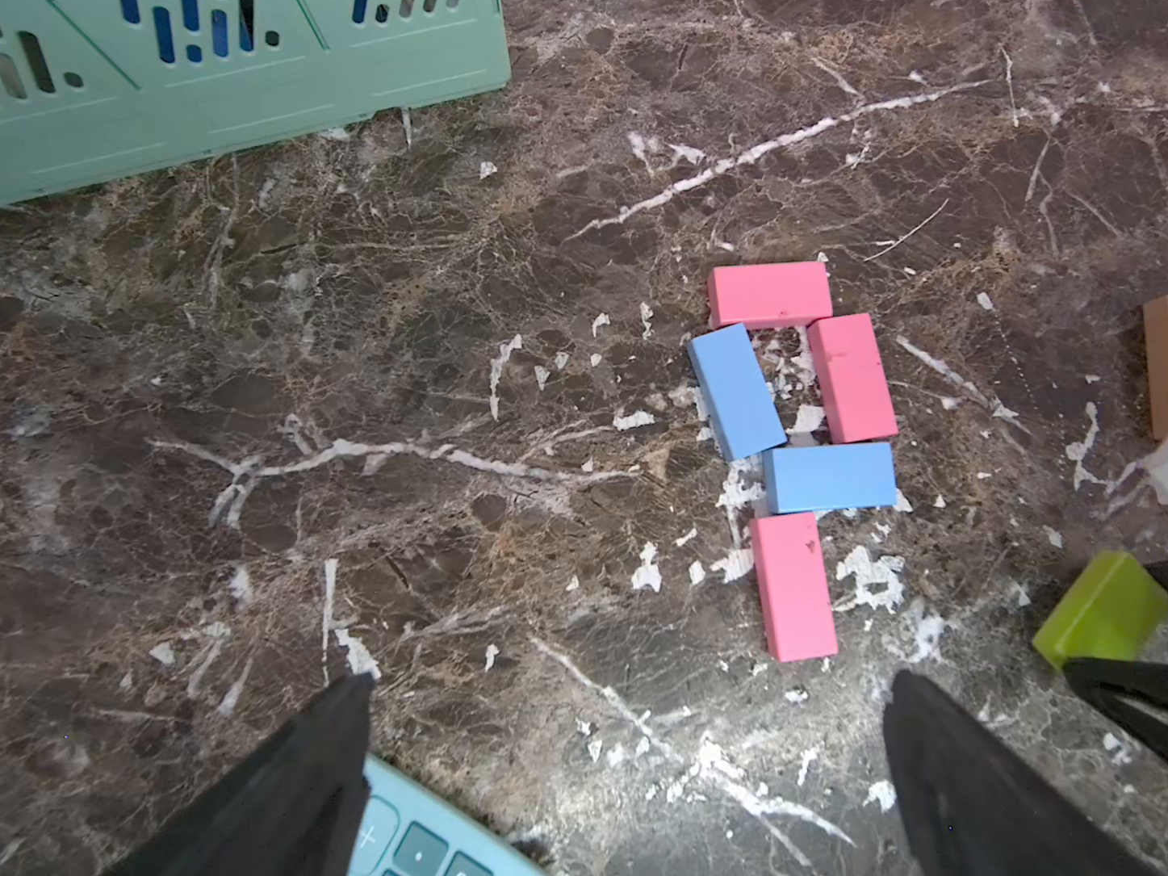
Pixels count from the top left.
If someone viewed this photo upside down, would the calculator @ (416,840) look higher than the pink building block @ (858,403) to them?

Yes.

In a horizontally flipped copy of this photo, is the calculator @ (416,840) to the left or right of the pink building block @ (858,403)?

Right.

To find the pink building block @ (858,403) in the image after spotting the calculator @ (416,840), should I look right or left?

Right.

